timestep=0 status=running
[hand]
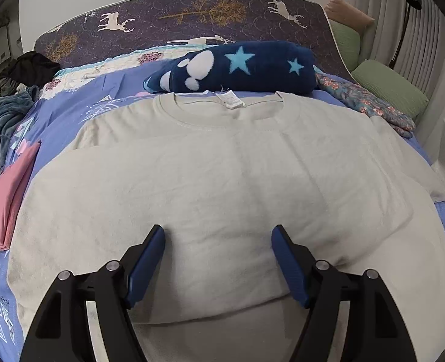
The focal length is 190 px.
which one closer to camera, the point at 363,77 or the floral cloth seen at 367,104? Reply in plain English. The floral cloth seen at 367,104 is nearer the lens.
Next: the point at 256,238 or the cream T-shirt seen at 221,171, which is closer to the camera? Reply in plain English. Should be the point at 256,238.
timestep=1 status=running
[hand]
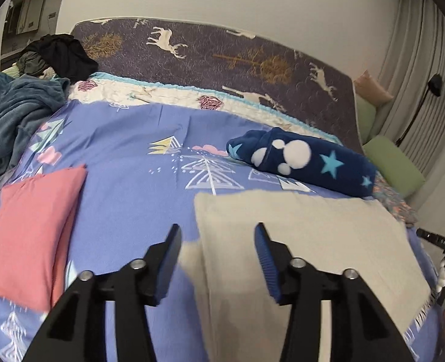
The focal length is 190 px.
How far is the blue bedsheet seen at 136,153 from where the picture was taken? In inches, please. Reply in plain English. I'd say 14.1 in.
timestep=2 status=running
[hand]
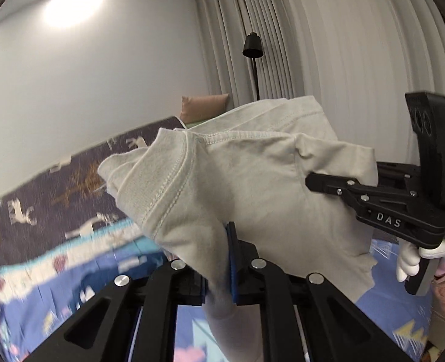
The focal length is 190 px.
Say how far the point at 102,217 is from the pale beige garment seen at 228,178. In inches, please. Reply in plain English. Close to 34.2 in.
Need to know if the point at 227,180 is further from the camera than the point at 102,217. No
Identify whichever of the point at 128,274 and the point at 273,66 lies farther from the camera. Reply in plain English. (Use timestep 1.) It's the point at 273,66.
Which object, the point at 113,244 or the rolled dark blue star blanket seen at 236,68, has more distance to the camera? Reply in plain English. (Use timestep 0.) That would be the rolled dark blue star blanket seen at 236,68.
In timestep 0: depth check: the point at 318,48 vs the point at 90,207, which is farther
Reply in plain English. The point at 318,48 is further.
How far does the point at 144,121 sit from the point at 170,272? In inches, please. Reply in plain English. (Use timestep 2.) 52.1 in
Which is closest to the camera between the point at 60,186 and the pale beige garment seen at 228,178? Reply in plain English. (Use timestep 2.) That's the pale beige garment seen at 228,178.
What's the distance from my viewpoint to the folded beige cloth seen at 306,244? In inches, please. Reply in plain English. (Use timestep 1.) About 8.1 in.
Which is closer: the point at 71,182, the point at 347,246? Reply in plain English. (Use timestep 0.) The point at 347,246, I think.
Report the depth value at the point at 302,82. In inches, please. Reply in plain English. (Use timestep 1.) The camera is 35.8 in from the point at 302,82.
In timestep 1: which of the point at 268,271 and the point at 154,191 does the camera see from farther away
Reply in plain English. It would be the point at 154,191.
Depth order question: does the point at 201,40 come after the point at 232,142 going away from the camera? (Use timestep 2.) Yes
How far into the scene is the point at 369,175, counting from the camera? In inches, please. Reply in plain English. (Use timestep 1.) Roughly 12.3 in.
